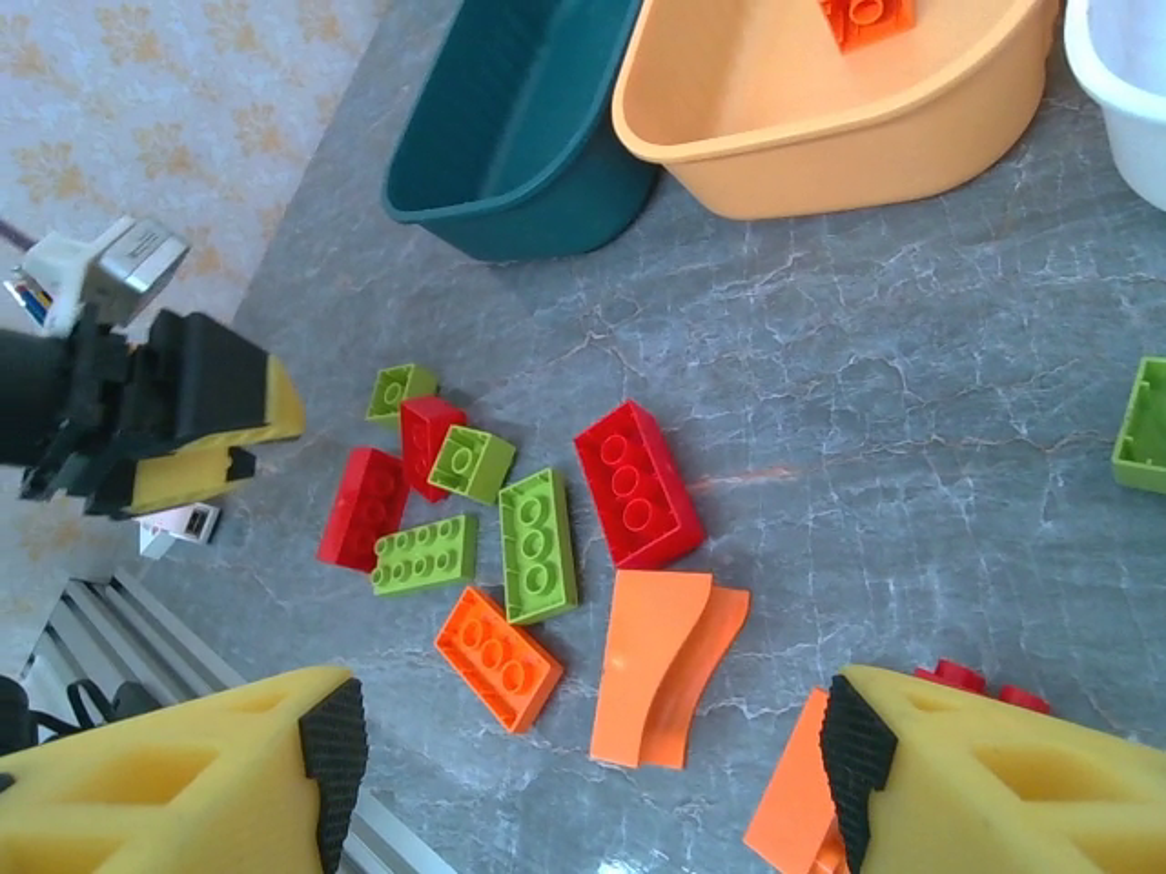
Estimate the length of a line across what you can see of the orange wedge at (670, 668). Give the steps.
Actual size ≈ 7.0 cm
Edges: (656, 766), (685, 573)
Size in pixels = √((685 - 656)² + (766 - 573)²) = 195 px
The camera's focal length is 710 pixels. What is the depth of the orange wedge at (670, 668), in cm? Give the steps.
Depth = focal length · actual size / size in pixels = 710 · 7.0 / 195 = 25.5 cm
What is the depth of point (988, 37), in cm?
20.6
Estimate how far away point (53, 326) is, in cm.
29.3
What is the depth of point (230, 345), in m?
0.31
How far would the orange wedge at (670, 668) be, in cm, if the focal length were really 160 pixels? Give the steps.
Depth = focal length · actual size / size in pixels = 160 · 7.0 / 195 = 5.7 cm
